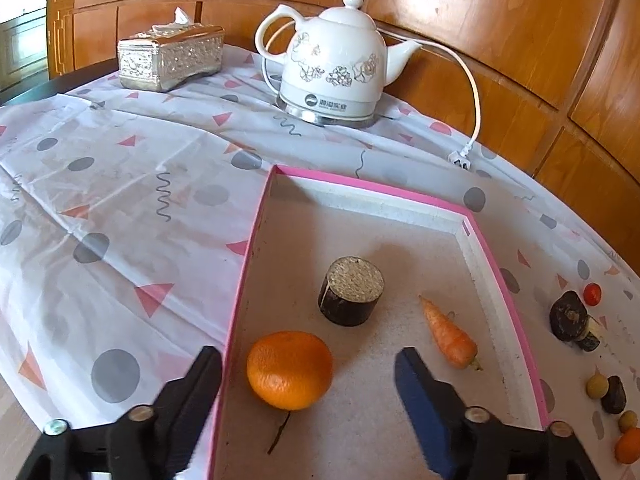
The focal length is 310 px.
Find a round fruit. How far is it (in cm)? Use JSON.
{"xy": [288, 364], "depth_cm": 13.0}
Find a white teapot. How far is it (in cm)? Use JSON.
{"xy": [339, 63], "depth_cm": 33.3}
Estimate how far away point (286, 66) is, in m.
0.371
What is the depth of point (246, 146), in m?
0.310
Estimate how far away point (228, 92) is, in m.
0.421
